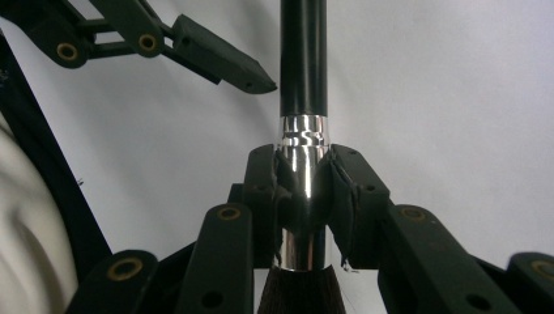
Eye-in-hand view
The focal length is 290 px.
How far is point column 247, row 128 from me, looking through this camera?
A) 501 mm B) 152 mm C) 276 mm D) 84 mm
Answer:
B) 152 mm
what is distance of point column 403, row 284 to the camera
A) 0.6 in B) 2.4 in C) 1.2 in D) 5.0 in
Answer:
B) 2.4 in
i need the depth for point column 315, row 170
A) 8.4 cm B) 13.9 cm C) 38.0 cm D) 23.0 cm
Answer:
A) 8.4 cm
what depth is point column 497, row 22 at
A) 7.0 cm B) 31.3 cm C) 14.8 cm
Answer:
C) 14.8 cm
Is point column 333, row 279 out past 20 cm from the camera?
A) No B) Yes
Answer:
A) No
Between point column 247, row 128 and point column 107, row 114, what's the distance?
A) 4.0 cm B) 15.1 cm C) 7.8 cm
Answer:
C) 7.8 cm
